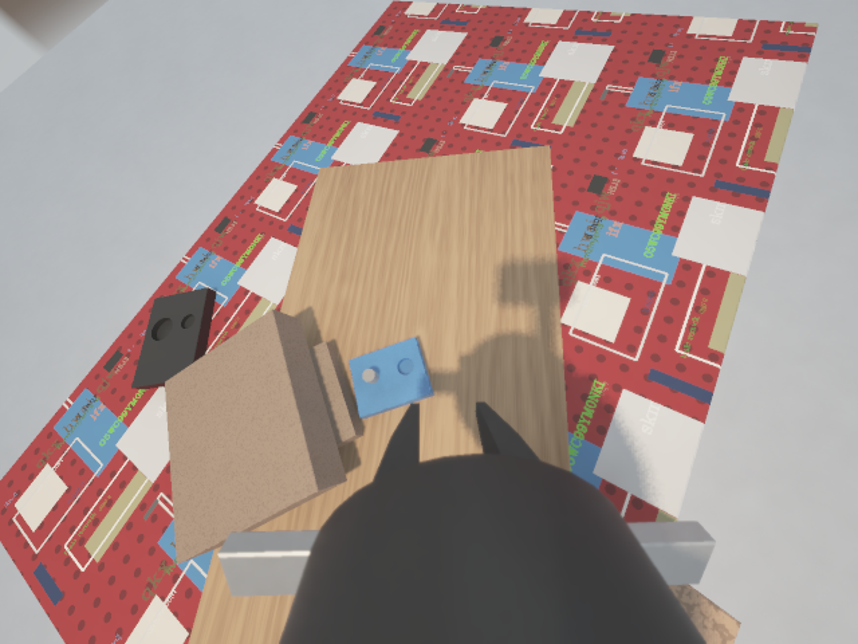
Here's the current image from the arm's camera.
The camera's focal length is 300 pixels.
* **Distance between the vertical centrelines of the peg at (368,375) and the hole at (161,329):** 24.2cm
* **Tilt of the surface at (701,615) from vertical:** 90°
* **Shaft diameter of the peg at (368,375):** 1.1cm
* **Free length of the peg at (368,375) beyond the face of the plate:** 1.0cm
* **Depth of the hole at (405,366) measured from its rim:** 0.5cm
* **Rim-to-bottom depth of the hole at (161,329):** 0.6cm
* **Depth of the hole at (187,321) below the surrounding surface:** 0.4cm
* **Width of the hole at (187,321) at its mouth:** 1.6cm
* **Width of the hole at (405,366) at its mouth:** 1.4cm
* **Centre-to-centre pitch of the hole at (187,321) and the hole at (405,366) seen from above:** 24.0cm
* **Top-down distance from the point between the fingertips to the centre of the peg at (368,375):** 8.2cm
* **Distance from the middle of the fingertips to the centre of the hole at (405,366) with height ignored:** 6.3cm
